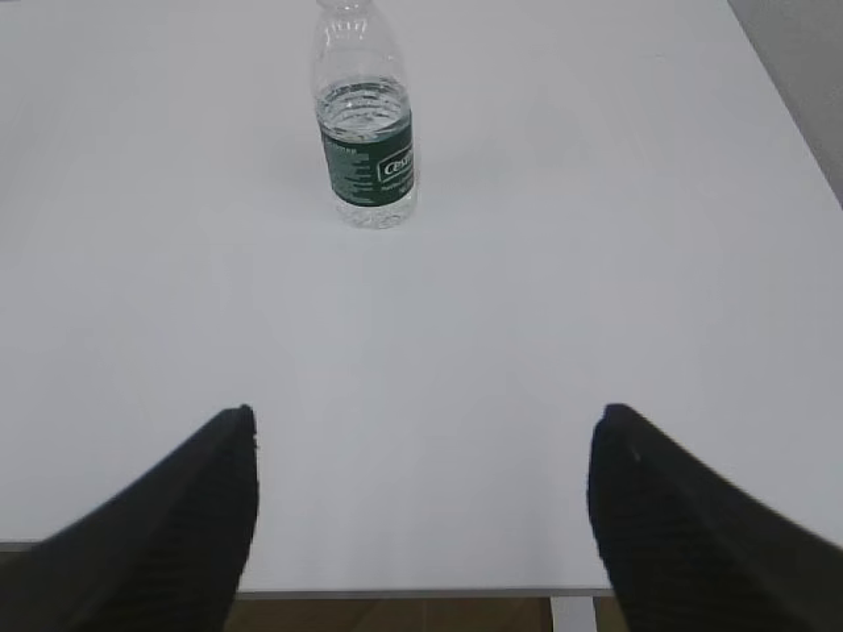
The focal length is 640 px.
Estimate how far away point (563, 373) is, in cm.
38.0
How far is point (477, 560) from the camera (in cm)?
31.8
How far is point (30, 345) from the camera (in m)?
0.402
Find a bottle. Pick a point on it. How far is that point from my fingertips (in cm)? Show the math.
Where the fingertips would meet: pixel (418, 427), depth ≈ 12.1 cm
Bottle: pixel (366, 121), depth ≈ 38.8 cm
Ahead = object depth - fingertip depth = 38.8 - 12.1 = 26.7 cm
Right of the fingertips ≈ -3.3 cm
Down from the fingertips ≈ -12.8 cm
Straight-line distance = √(ahead² + right² + down²) = √(26.7² + (-3.3)² + (-12.8)²) = 29.8 cm
